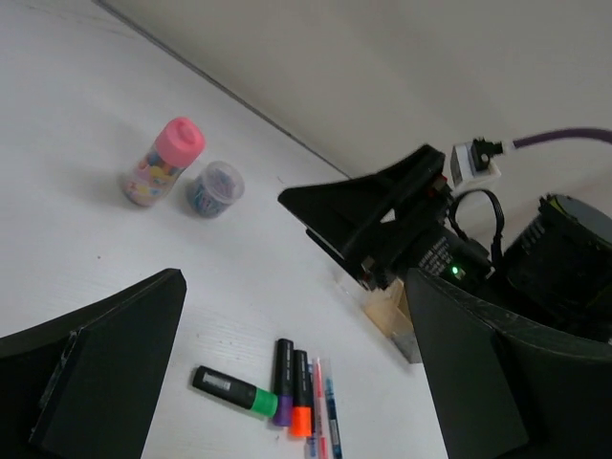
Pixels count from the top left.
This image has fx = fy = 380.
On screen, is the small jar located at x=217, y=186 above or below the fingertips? above
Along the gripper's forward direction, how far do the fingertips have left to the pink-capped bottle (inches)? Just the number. 8.4
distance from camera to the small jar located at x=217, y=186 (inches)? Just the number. 18.7
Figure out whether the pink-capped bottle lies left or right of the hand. left
